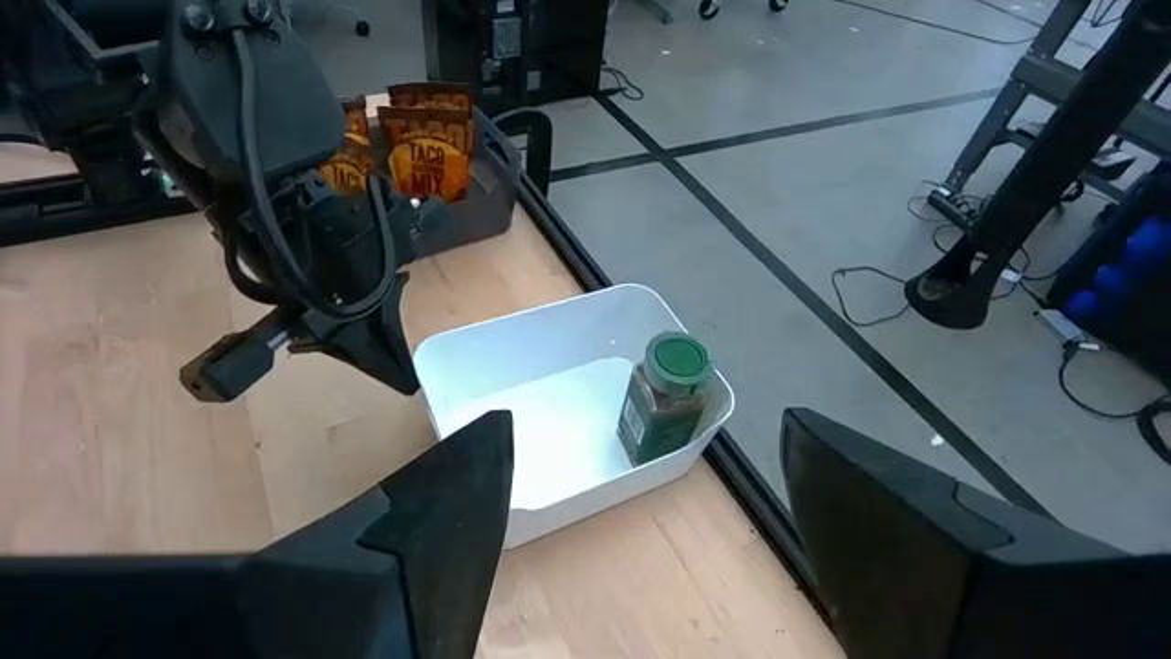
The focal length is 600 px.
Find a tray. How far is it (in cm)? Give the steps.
Position in the image: (547, 431)
Edges: (539, 306), (621, 501)
Apparent size = sqrt((621 - 539)^2 + (501 - 306)^2) = 212 px
Physical size: about 15.2 cm
Distance from the camera = focal length * physical size / apparent size = 600 * 15.2 / 212 = 43.0 cm
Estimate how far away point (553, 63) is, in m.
2.423
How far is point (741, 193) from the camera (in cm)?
223.5
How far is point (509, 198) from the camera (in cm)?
59.5
